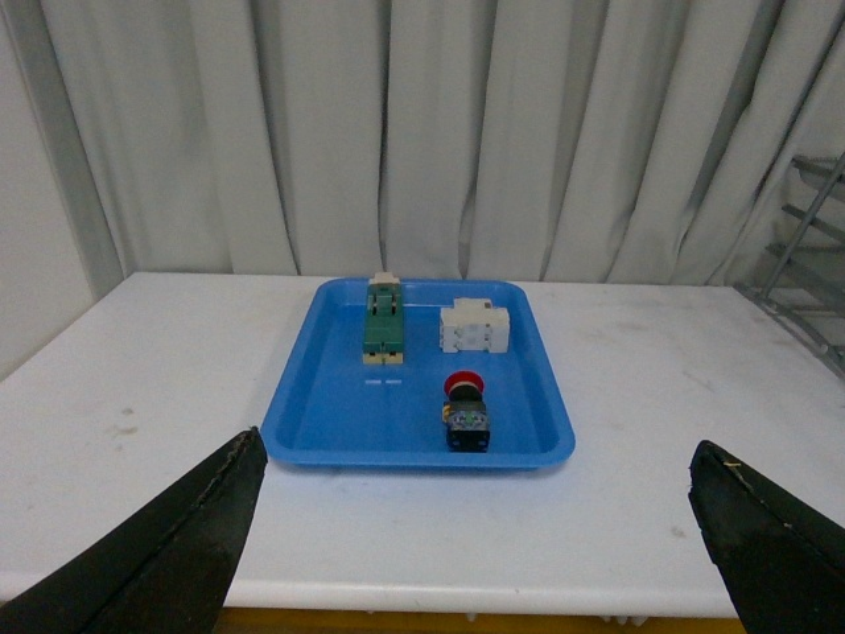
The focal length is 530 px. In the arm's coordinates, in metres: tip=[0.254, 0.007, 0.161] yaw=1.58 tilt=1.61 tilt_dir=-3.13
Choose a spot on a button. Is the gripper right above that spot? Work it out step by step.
Button: pixel (465, 411)
Spot straight below the gripper: below the picture
Error right in the picture ≈ 0.034 m
Error up in the picture ≈ 0.292 m
Picture right, in the arm's axes = (cos(yaw), sin(yaw)) = (cos(1.58), sin(1.58)) = (-0.009, 1.000)
Picture up, in the arm's axes = (-sin(yaw), cos(yaw)) = (-1.000, -0.009)
Move = error right × picture right + error up × picture up = 0.034 × (-0.009, 1.000) + 0.292 × (-1.000, -0.009) = (-0.292, 0.031) m
Goal = tip + move = (0.254, 0.007) + (-0.292, 0.031) = (-0.038, 0.038) m
Length of the move = √((-0.292)² + 0.031²) = 0.294 m
Lined up (within 0.02 m)? 0.294 ≥ 0.02, so no
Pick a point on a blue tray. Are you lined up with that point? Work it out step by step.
Blue tray: pixel (358, 411)
Spot straight below the gripper: below the picture
Error right in the picture ≈ -0.064 m
Error up in the picture ≈ 0.331 m
Picture right, in the arm's axes = (cos(yaw), sin(yaw)) = (cos(1.58), sin(1.58)) = (-0.009, 1.000)
Picture up, in the arm's axes = (-sin(yaw), cos(yaw)) = (-1.000, -0.009)
Move = error right × picture right + error up × picture up = -0.064 × (-0.009, 1.000) + 0.331 × (-1.000, -0.009) = (-0.330, -0.067) m
Goal = tip + move = (0.254, 0.007) + (-0.330, -0.067) = (-0.076, -0.060) m
Length of the move = √((-0.330)² + (-0.067)²) = 0.337 m
Lined up (within 0.02 m)? 0.337 ≥ 0.02, so no
